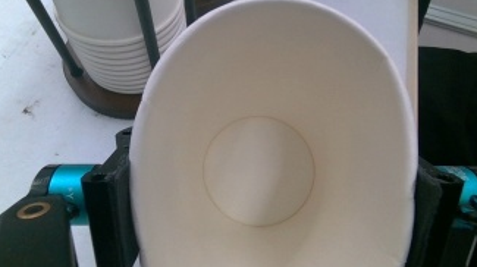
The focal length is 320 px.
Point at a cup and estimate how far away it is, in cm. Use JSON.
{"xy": [269, 179], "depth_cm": 14.6}
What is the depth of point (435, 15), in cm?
120.6
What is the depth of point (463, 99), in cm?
35.8
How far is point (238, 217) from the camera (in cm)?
14.8
